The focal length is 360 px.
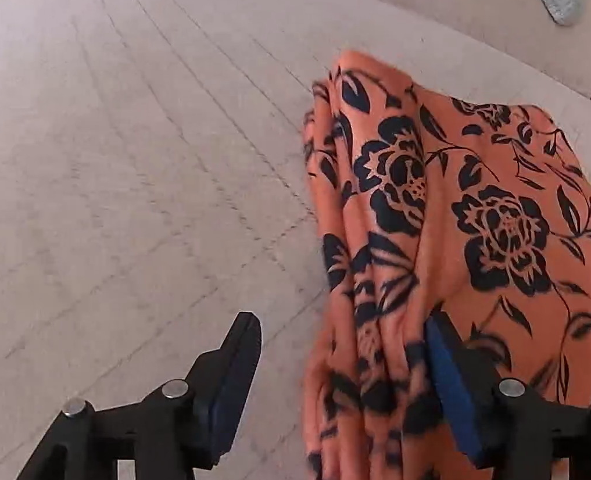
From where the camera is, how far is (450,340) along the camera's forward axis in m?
0.099

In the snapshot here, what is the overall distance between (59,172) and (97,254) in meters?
0.055

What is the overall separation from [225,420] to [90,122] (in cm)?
18.2

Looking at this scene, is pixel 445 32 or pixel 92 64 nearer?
pixel 92 64

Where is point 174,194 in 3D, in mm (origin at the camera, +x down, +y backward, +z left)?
(-23, -178, 63)

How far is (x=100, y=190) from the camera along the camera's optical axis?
0.165m

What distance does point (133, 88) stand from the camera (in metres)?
0.201

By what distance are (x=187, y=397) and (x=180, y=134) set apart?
15.9 cm

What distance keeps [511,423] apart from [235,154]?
18.5 centimetres

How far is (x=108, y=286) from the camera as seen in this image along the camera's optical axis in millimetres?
148

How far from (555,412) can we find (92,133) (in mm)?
237

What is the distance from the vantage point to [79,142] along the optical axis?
17.2 centimetres

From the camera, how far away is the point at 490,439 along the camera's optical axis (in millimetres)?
63

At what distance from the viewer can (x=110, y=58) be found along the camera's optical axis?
219mm

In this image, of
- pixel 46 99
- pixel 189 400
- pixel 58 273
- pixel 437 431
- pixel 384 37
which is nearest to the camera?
pixel 189 400

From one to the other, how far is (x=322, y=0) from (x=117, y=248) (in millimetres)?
368

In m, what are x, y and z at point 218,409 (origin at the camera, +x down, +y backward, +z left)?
(0.040, -0.077, 0.019)

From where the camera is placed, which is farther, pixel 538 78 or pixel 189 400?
pixel 538 78

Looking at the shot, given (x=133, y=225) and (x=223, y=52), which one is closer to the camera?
(x=133, y=225)

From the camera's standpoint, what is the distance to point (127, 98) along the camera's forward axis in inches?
7.67

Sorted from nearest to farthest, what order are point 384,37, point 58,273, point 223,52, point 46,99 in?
point 58,273 → point 46,99 → point 223,52 → point 384,37

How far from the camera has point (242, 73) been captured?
0.235 meters

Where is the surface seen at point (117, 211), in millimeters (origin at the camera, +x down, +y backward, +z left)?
(-13, -163, 90)
